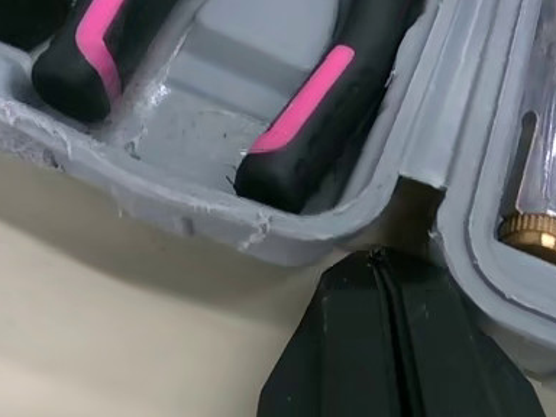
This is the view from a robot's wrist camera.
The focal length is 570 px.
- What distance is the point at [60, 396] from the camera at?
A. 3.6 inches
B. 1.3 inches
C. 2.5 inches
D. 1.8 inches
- A
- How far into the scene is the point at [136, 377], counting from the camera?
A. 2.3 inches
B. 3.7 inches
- B
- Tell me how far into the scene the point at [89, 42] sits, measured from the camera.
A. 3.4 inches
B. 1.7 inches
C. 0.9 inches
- A
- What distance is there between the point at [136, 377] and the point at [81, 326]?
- 0.5 inches
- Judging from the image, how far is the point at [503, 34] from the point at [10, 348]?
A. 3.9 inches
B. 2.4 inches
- A
